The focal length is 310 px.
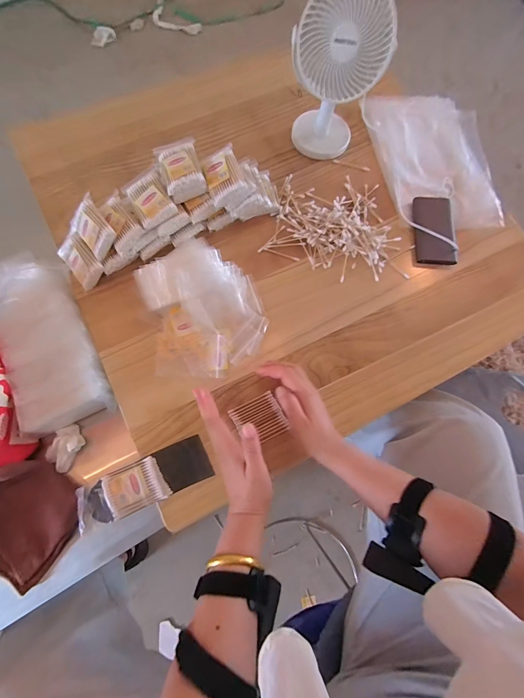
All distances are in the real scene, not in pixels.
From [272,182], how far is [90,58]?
1388 mm

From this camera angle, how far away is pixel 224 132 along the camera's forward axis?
59.2 cm

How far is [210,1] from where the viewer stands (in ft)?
4.90

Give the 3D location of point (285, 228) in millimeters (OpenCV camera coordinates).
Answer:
(41, -213, 553)

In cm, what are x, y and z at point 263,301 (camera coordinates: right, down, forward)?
(0.2, -7.8, 51.2)

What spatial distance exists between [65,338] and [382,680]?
581 mm

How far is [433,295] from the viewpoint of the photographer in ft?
1.72

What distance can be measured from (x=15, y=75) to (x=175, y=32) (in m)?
0.71

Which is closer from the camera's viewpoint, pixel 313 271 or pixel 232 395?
pixel 232 395

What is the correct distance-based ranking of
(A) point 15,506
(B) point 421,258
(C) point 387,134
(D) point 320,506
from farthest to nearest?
(D) point 320,506, (C) point 387,134, (B) point 421,258, (A) point 15,506

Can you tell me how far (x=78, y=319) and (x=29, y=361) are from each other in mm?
88

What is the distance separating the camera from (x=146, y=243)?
498 millimetres

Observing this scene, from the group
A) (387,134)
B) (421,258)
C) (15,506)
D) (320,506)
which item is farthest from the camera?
(320,506)

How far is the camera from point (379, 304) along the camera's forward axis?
0.52 m

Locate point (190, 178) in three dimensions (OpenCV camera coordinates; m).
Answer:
(-0.107, -0.253, 0.463)

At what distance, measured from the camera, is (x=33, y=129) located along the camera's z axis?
1.693 feet

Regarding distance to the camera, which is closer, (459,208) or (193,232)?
(193,232)

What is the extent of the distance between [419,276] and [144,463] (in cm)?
52.6

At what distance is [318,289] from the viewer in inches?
20.62

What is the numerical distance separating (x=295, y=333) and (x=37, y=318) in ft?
1.28

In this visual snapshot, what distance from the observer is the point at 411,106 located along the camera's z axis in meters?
0.65

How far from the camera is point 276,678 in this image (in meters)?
0.19

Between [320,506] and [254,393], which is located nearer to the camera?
[254,393]
